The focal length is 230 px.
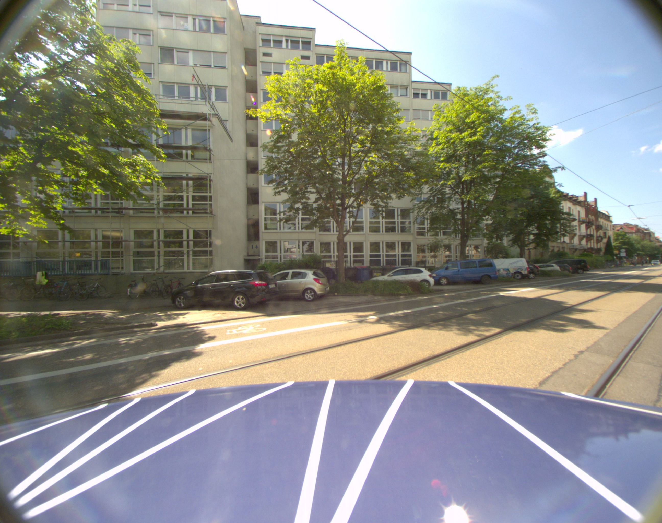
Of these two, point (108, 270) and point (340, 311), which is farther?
point (108, 270)

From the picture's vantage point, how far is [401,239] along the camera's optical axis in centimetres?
2598

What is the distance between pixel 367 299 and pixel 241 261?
14050 millimetres

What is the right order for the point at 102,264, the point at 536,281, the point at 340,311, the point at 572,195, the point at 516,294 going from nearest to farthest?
the point at 340,311 < the point at 516,294 < the point at 102,264 < the point at 536,281 < the point at 572,195

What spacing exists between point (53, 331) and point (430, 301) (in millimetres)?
12228

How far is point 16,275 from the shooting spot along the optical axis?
1431 cm

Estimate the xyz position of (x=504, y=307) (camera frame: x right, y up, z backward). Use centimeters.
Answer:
(636, -161, -859)

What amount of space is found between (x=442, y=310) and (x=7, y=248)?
27.9m

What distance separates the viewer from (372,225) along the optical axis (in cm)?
3028

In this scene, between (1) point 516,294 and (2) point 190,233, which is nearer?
(1) point 516,294

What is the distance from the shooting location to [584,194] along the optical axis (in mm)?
63236

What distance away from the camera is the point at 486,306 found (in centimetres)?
888

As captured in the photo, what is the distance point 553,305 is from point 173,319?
46.0ft

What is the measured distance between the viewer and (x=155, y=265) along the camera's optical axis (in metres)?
15.2

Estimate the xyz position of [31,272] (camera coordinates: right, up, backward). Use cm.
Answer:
(-1850, -52, -1431)

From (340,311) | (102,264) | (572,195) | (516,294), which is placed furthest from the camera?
(572,195)

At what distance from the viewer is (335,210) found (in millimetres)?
12730

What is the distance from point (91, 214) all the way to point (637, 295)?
30.7 metres

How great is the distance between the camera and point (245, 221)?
22.7 metres

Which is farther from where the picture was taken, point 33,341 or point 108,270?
point 108,270

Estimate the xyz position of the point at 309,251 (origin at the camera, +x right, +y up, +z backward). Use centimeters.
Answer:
(-284, 157, -2863)

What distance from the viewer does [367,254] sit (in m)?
25.5

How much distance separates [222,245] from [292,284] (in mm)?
8692
